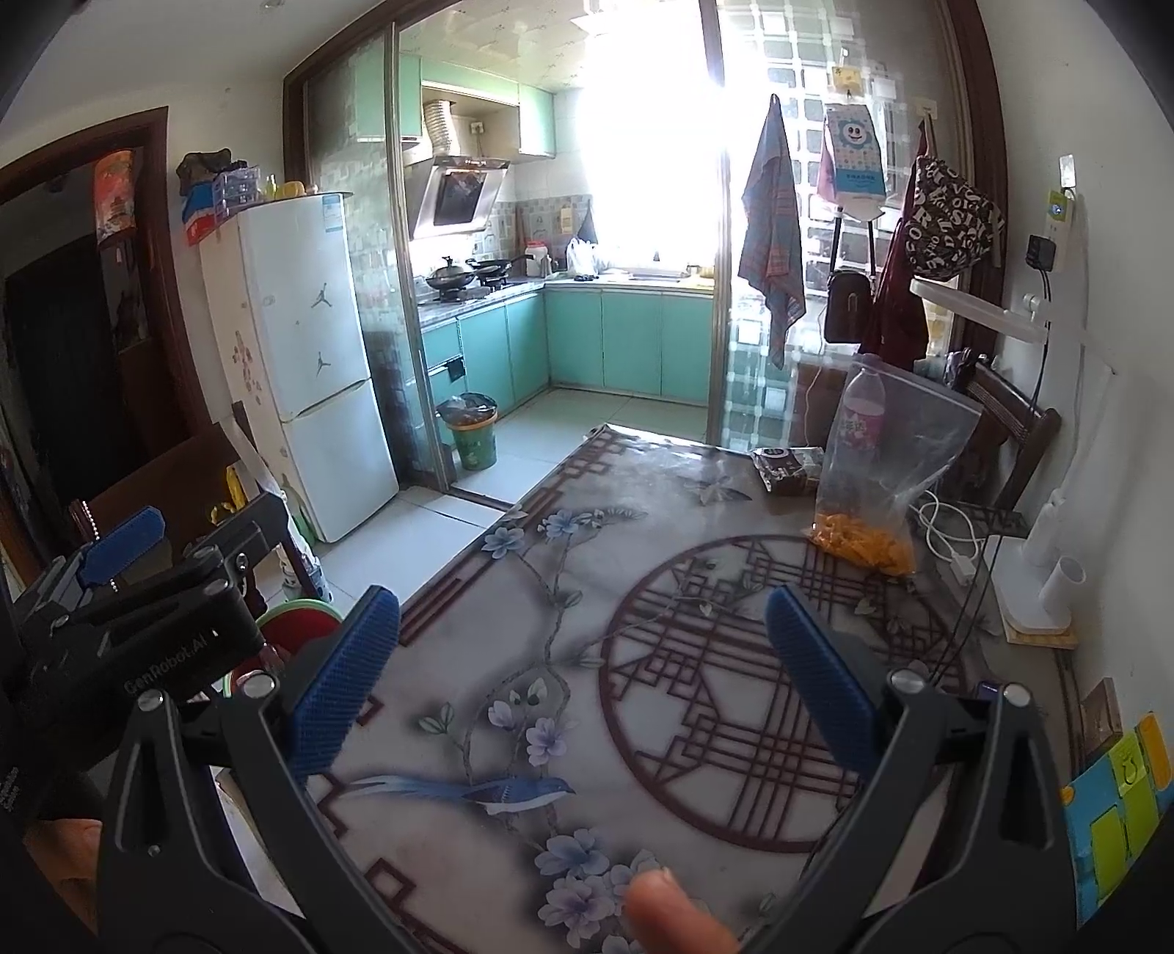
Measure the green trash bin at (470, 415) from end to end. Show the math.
Physical span ≈ 39.3 cm
Opposite edges: (460, 395), (493, 464)
Span in pixels = √((493 − 460)² + (464 − 395)²) = 76 px
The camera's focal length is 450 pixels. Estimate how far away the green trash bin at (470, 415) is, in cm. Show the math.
Distance = focal length × physical span ÷ span in pixels = 450 × 39.3 ÷ 76 = 232.7 cm
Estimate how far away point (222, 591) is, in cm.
8.1
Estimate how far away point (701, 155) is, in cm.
244.1
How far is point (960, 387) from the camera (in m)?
0.800
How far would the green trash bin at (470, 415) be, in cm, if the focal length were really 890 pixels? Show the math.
Distance = focal length × physical span ÷ span in pixels = 890 × 39.3 ÷ 76 = 460.2 cm
